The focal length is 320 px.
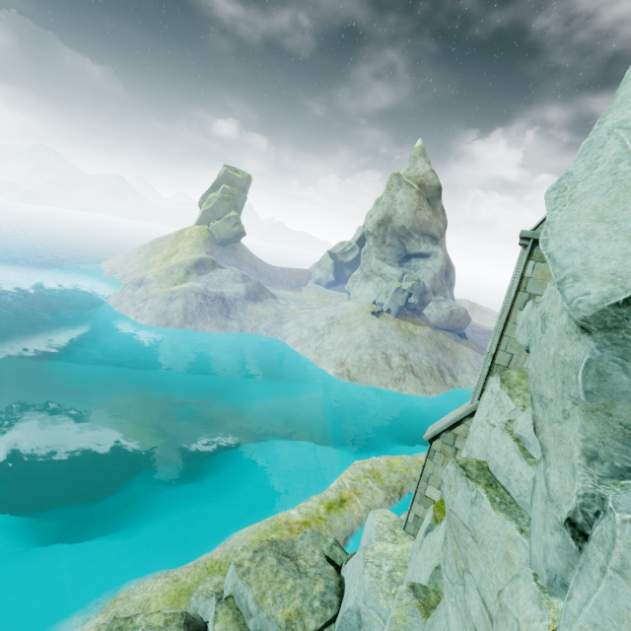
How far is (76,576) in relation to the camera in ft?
41.8

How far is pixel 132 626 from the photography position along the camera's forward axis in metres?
7.98

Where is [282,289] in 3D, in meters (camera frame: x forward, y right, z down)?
(68.25, -7.14, -5.65)

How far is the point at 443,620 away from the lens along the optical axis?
4852 mm

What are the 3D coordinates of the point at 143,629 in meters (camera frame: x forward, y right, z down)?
(7.66, -4.18, 7.62)

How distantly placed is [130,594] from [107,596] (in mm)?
905

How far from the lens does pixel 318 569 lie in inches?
389

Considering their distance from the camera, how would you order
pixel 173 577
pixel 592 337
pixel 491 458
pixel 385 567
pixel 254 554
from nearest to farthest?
pixel 592 337 < pixel 491 458 < pixel 385 567 < pixel 254 554 < pixel 173 577

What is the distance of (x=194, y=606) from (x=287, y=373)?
2776 centimetres

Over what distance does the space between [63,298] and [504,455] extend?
68.7 m

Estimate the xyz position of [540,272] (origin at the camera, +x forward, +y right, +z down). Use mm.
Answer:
(8055, 5752, -1095)

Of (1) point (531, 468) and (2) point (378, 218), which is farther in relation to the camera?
(2) point (378, 218)

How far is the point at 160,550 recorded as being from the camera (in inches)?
574

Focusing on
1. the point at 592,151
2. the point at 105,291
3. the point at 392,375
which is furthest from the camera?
the point at 105,291

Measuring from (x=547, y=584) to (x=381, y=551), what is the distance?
887cm

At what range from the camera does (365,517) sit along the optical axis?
17.7 m

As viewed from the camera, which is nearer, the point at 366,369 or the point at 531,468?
the point at 531,468

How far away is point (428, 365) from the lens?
39.0 m

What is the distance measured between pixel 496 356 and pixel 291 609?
893 cm

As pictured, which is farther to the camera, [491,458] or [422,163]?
[422,163]

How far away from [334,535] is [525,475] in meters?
16.3

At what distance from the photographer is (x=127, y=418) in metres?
31.4

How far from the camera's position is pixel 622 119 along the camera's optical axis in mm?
1686
